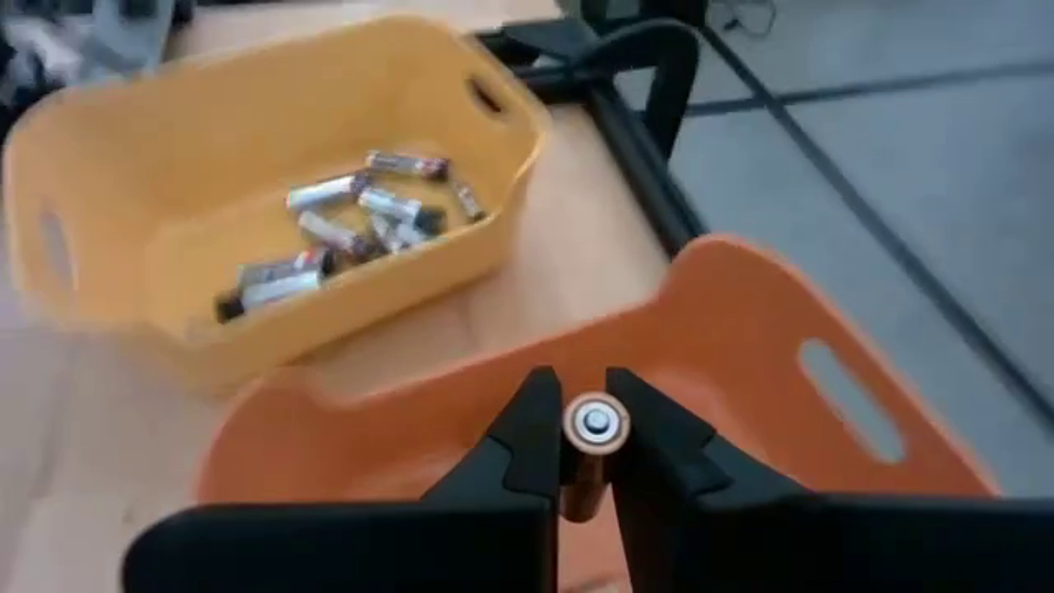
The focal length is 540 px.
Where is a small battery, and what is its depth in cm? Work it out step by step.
Location: (422, 167)
Opposite edges: (366, 160), (449, 170)
Size in pixels = √((449 − 366)² + (170 − 160)²) = 84 px
True size ≈ 4.8 cm
Distance from the camera = focal length × true size / size in pixels = 540 × 4.8 / 84 = 30.9 cm
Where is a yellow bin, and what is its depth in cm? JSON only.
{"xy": [155, 163], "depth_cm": 26.5}
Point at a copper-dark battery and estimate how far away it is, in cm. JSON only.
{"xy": [595, 412], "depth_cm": 8.6}
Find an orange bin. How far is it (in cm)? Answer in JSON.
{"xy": [712, 340], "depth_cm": 21.4}
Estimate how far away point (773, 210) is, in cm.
155.3
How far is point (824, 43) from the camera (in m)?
2.151
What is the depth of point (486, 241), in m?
0.235
